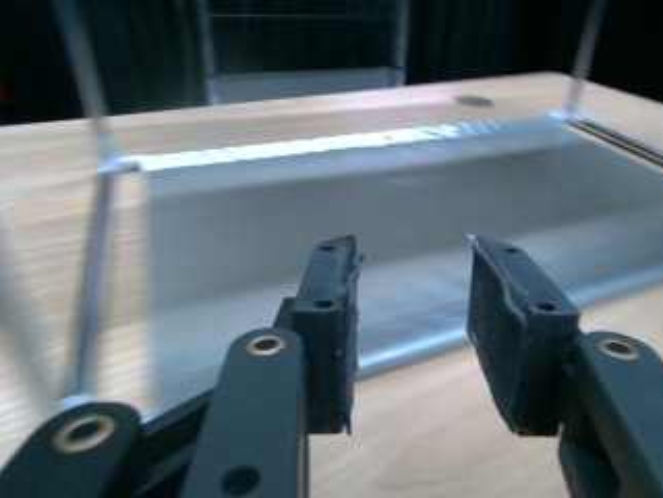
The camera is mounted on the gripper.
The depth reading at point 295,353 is 7 cm.
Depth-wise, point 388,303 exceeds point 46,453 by 19 cm.
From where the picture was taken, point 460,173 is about 38 cm away.
